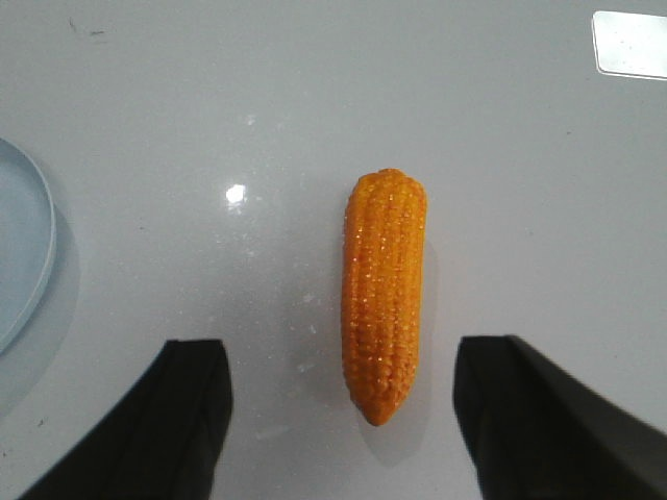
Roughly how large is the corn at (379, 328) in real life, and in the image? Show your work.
True size ≈ 13.6 cm
Opposite edges: (374, 424), (388, 169)
Apparent size = √((388 − 374)² + (424 − 169)²) = 255 px
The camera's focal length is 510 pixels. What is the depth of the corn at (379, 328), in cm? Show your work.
Depth = focal length × true size ÷ apparent size = 510 × 13.6 ÷ 255 = 27.2 cm
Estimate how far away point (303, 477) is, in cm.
25.7
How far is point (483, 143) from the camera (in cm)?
34.6
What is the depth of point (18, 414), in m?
0.27
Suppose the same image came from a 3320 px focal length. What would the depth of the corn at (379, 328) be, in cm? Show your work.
Depth = focal length × true size ÷ apparent size = 3320 × 13.6 ÷ 255 = 177.1 cm
